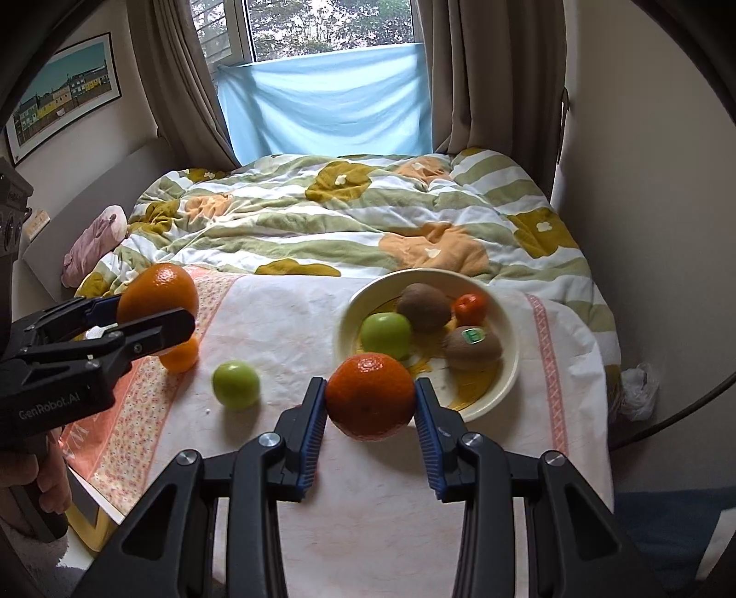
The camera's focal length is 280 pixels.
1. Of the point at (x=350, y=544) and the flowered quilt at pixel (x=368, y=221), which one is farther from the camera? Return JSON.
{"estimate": "flowered quilt at pixel (x=368, y=221)"}
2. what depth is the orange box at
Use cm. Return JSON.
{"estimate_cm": null}
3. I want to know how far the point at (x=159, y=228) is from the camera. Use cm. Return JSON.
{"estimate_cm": 87.7}
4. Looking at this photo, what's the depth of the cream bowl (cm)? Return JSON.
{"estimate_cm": 25.9}
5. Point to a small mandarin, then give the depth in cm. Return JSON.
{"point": [470, 307], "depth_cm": 29.6}
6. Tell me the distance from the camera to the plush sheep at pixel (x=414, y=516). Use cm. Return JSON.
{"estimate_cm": null}
